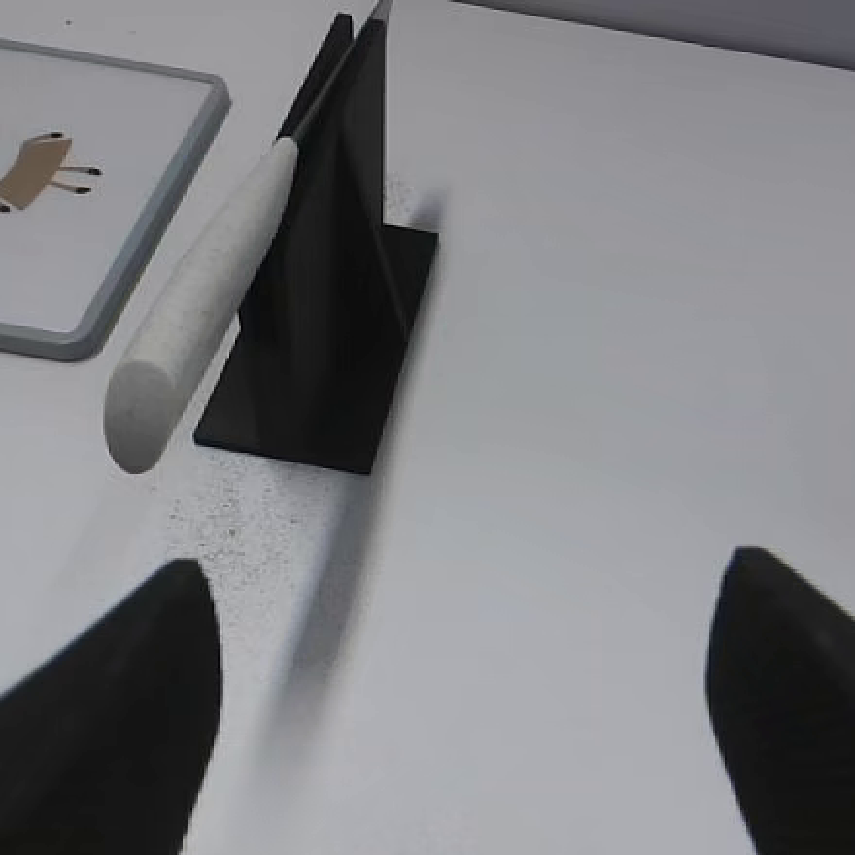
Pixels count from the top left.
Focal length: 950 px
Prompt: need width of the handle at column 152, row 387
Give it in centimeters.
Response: 1.9cm.

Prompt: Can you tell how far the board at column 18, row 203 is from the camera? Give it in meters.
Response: 0.485m.

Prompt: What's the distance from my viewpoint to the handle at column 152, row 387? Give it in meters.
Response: 0.248m.

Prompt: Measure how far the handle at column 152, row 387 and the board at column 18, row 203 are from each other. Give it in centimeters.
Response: 29.8cm.

